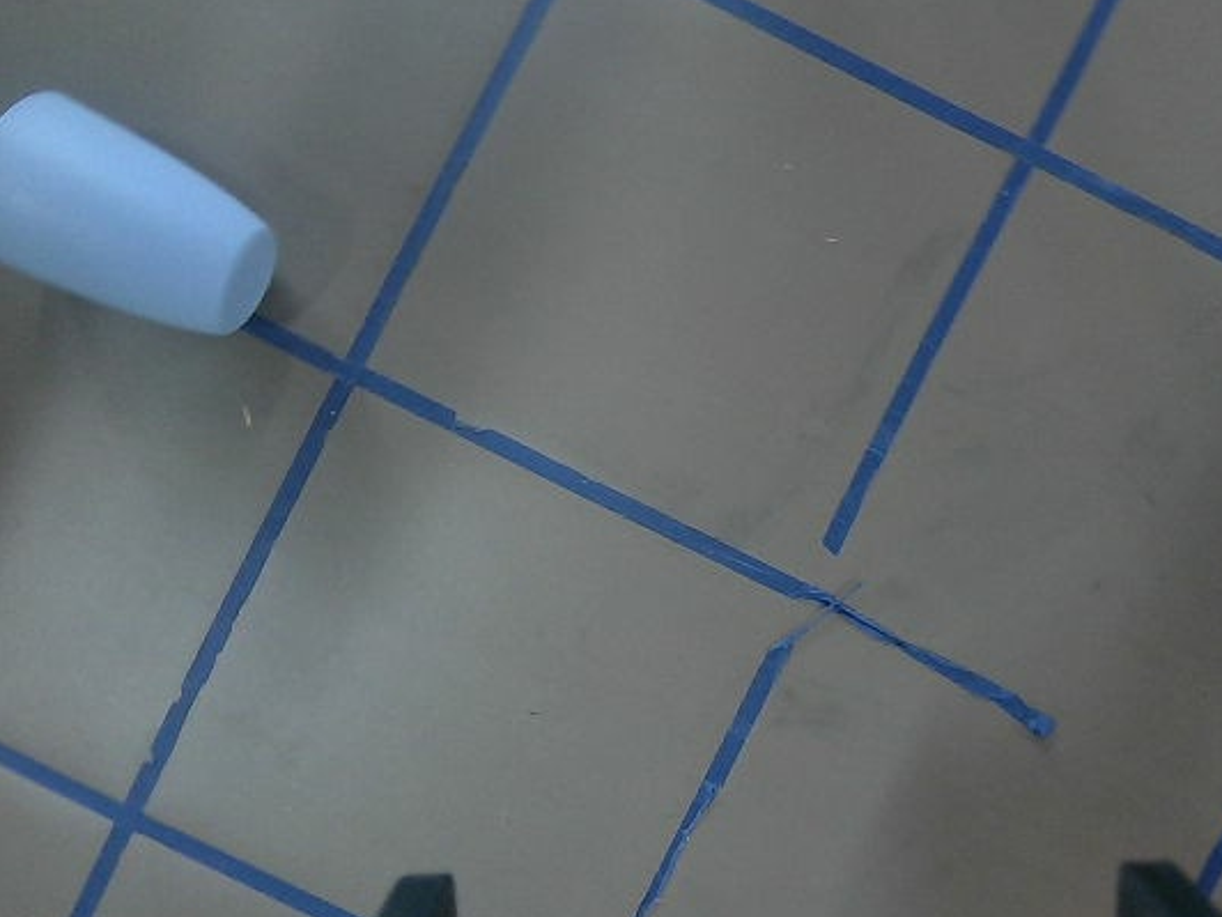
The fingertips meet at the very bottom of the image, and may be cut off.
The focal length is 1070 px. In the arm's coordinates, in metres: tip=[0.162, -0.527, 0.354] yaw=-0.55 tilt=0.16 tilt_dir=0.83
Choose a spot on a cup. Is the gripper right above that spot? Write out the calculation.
Cup: pixel (76, 203)
Where the gripper would land: (712, 667)
Error right in the picture ~ -0.259 m
Error up in the picture ~ 0.204 m
Picture right, in the arm's axes = (cos(yaw), sin(yaw)) = (cos(-0.55), sin(-0.55)) = (0.853, -0.523)
Picture up, in the arm's axes = (-sin(yaw), cos(yaw)) = (0.523, 0.853)
Move = error right * picture right + error up * picture up = -0.259 * (0.853, -0.523) + 0.204 * (0.523, 0.853) = (-0.114, 0.309) m
New position = tip + move = (0.162, -0.527) + (-0.114, 0.309) = (0.048, -0.218) m
Distance to move = sqrt((-0.114)**2 + 0.309**2) = 0.329 m
Lined up (within 0.02 m)? 0.329 >= 0.02, so no
